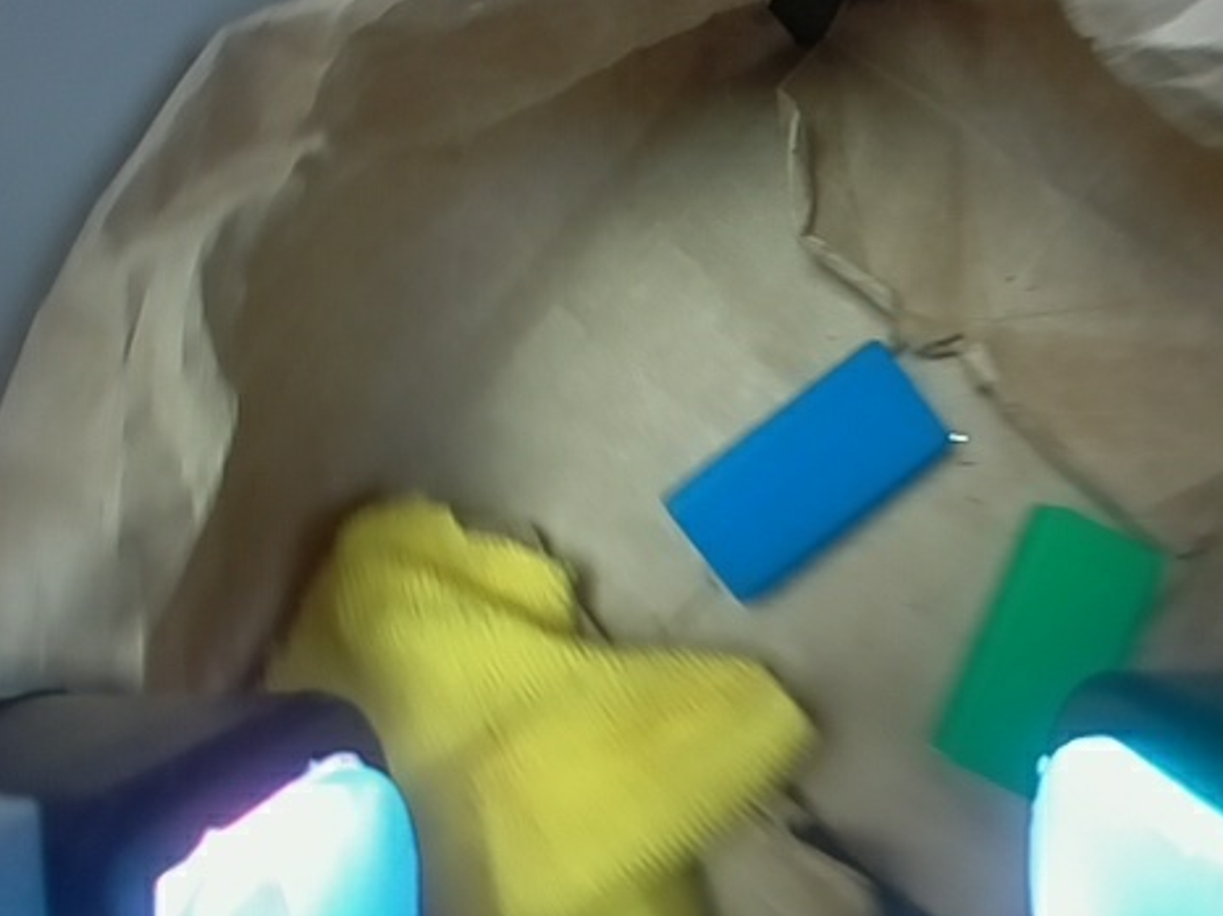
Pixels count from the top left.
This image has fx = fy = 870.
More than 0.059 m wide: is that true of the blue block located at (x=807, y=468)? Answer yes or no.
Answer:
no
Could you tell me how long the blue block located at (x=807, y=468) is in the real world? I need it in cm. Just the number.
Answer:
6.0
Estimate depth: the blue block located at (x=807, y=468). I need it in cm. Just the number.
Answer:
19.2
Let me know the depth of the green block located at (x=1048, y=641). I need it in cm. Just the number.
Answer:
18.4
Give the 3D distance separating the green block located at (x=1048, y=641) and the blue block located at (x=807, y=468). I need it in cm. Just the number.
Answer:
6.4
